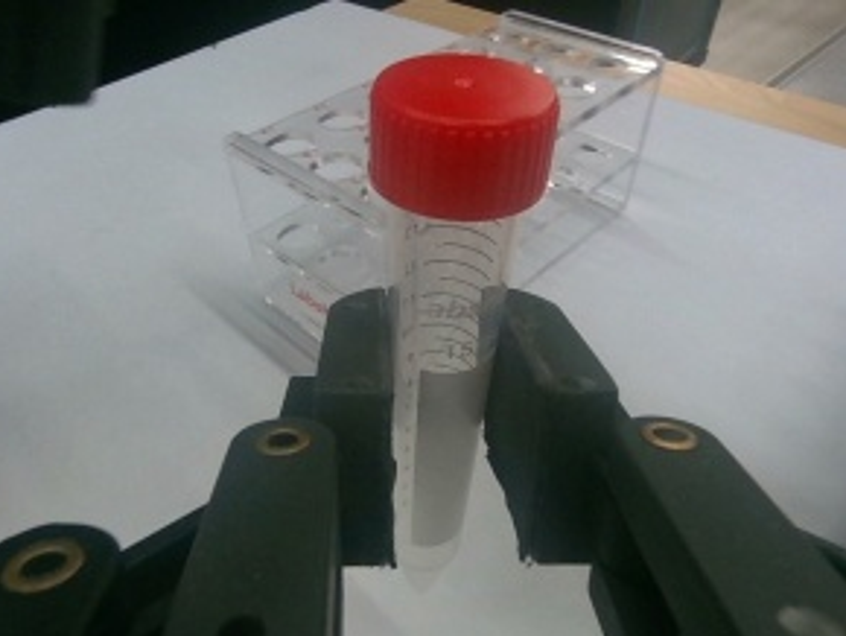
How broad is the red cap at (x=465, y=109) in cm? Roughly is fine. 2
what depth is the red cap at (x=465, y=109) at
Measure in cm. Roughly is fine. 6
